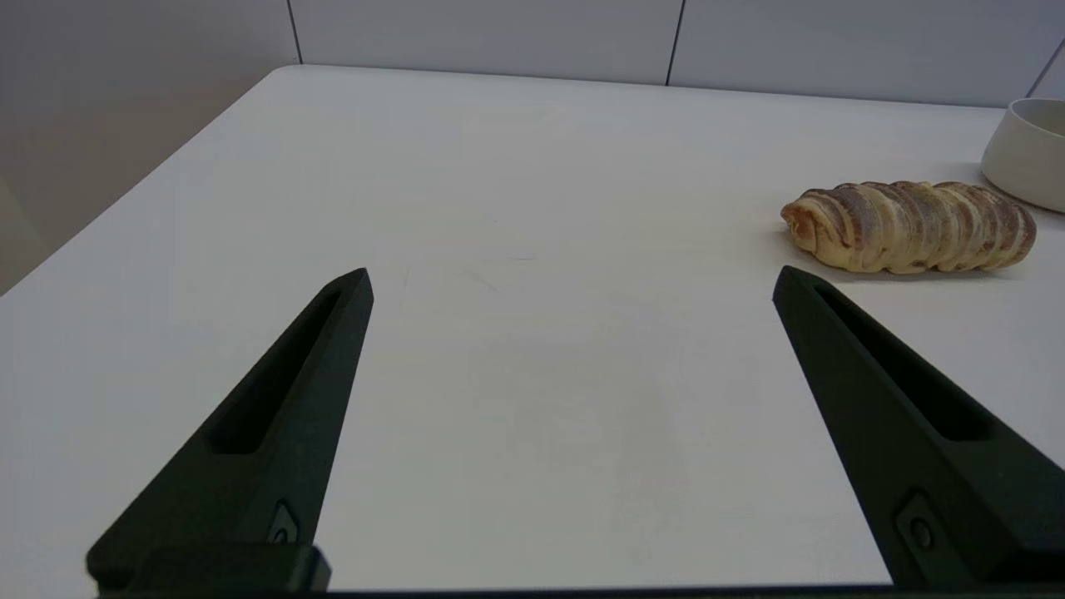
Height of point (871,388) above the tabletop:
131mm
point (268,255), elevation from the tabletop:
0mm
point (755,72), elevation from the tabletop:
19mm
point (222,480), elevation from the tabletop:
133mm
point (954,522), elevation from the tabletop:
132mm
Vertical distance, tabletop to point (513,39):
38mm
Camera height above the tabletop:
197mm
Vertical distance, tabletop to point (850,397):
125mm
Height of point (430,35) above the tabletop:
38mm
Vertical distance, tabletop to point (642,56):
29mm
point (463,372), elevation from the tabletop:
0mm
